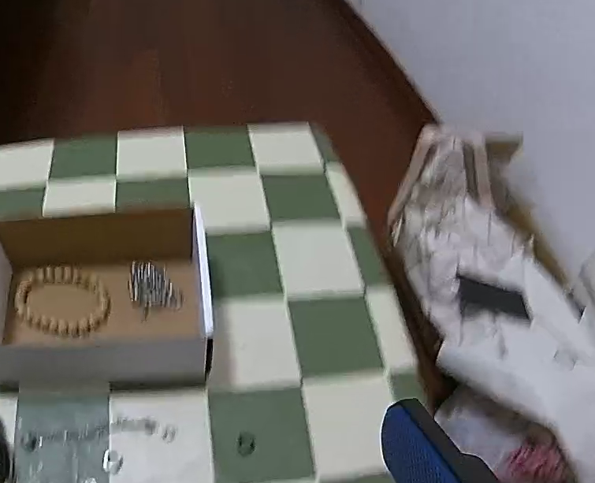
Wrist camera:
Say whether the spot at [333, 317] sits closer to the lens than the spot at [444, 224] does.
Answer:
yes
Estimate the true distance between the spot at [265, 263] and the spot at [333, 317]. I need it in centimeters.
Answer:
8.2cm
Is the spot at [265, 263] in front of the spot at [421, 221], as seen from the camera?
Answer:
yes
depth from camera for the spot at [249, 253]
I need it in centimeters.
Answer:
45.8cm
